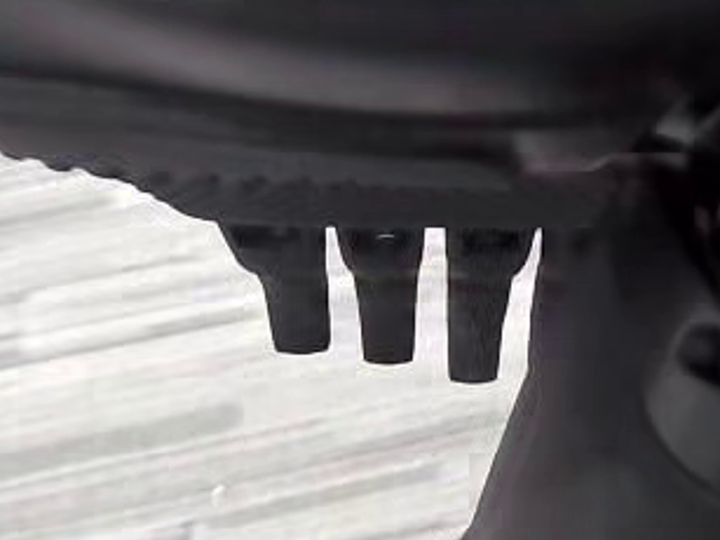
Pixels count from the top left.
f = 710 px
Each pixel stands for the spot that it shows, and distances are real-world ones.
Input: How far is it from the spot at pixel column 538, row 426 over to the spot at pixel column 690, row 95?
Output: 3.9 centimeters
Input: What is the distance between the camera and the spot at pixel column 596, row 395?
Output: 6.9 centimeters
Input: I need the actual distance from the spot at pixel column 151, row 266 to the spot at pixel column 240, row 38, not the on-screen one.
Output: 90.2 centimeters
